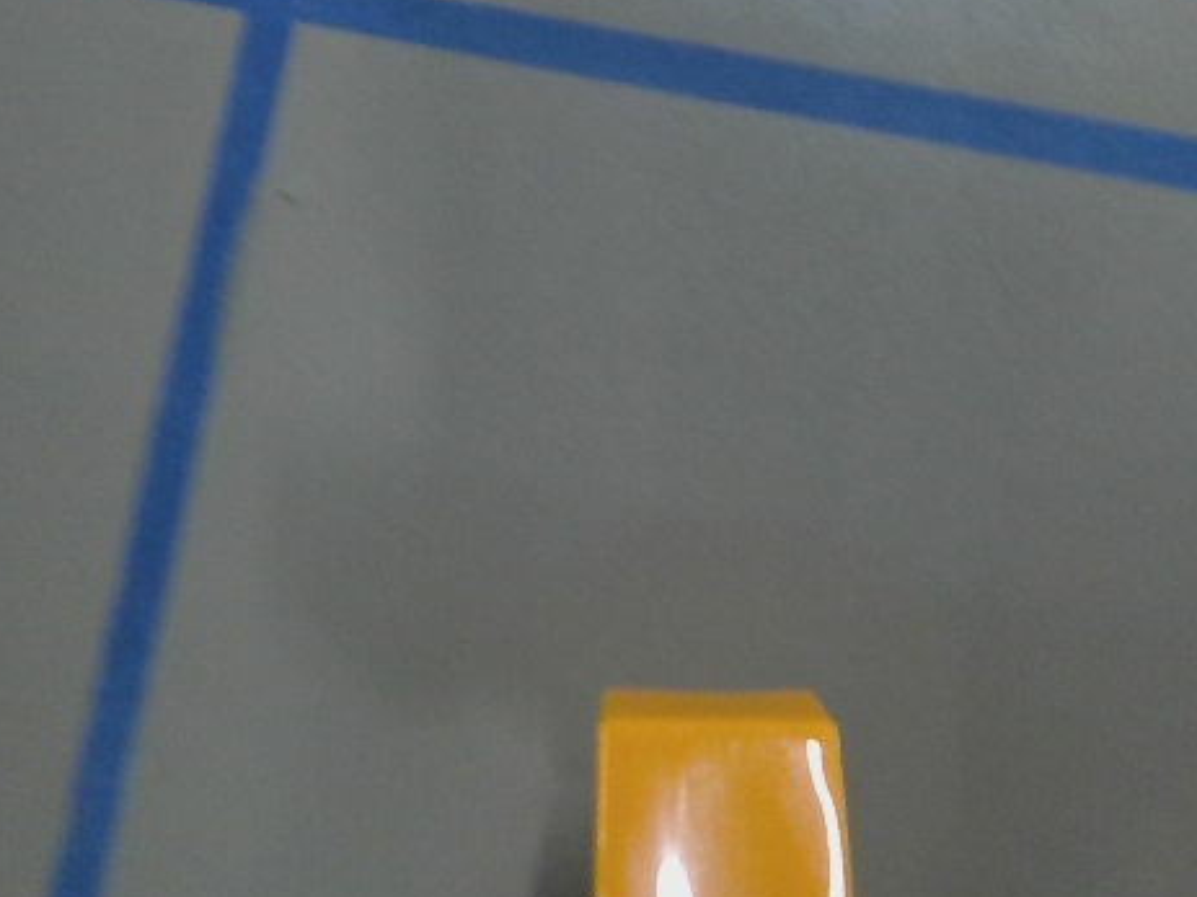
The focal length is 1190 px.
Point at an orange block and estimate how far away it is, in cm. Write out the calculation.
Location: (720, 787)
Endpoints: (595, 842), (846, 842)
Span in the image = 846 - 595 = 251 px
Real span ≈ 3.1 cm
Depth = focal length * real span / span in the image = 1190 * 3.1 / 251 = 14.7 cm
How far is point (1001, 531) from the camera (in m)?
0.21
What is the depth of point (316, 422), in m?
0.22
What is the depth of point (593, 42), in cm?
22.5
